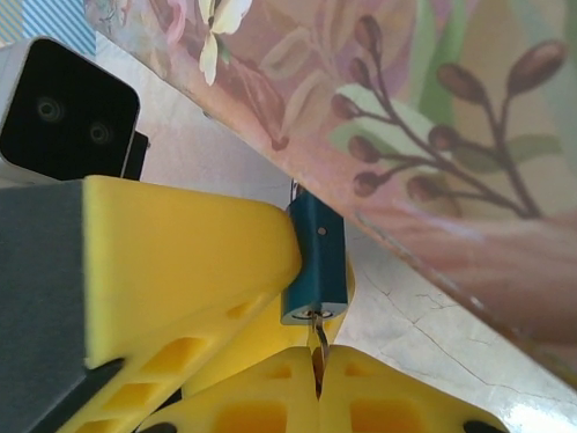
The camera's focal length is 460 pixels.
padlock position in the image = (318, 262)
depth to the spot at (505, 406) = 12.8 centimetres.
